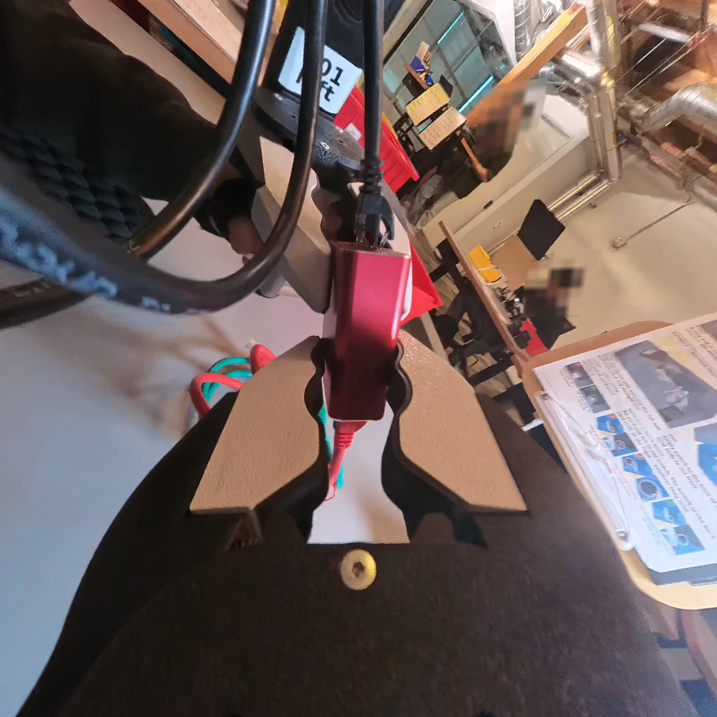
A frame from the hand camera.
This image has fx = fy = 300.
The distance from the camera to the point at <44, 344> is one hundred eighty-five millimetres.
The distance from the camera to the point at <329, 105> is one hundred eighty-seven millimetres.
The distance from the camera to the point at <478, 472> is seventy millimetres.
The distance from the camera to the point at <599, 34> is three thousand forty-one millimetres.
The distance from the camera to the point at <506, 68> is four thousand eight hundred seventy-five millimetres.
The distance from the camera to the point at <338, 626> is forty-three millimetres.
